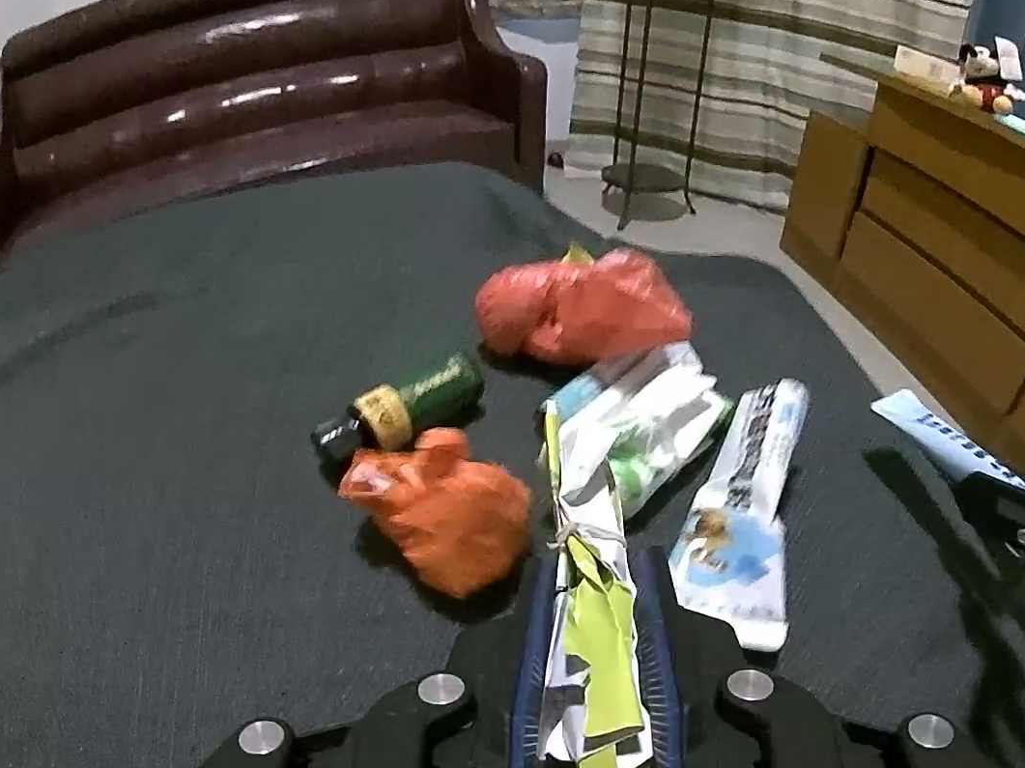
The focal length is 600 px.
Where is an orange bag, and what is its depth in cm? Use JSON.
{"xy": [458, 518], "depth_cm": 15.2}
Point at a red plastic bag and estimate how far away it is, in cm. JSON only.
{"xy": [565, 312], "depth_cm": 21.2}
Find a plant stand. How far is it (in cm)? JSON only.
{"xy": [630, 178], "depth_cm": 168.7}
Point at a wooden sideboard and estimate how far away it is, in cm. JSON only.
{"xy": [952, 225], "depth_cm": 103.1}
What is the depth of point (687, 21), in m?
1.551
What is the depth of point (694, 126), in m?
1.743
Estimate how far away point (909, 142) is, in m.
1.057
